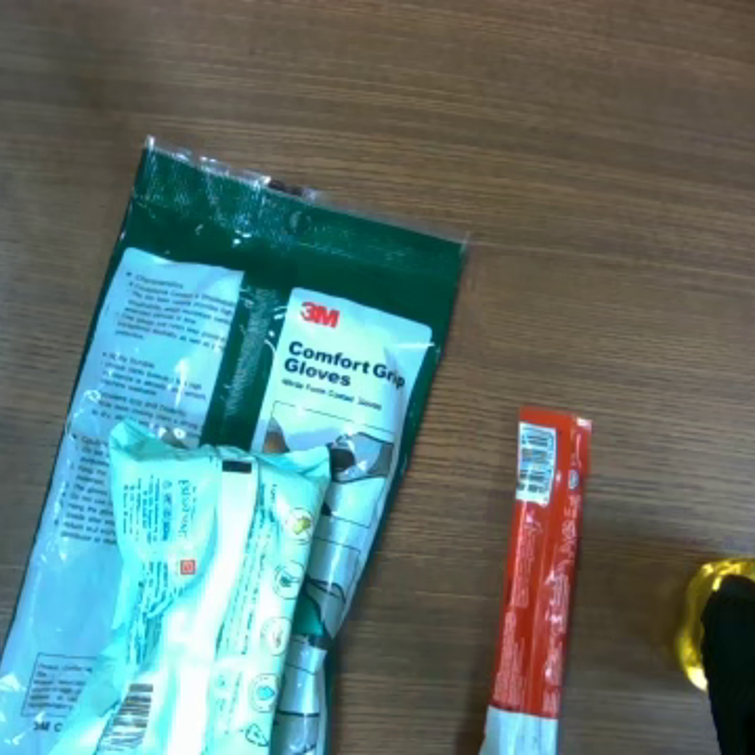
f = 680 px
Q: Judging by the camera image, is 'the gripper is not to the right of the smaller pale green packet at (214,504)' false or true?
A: False.
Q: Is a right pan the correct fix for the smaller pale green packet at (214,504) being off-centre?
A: No.
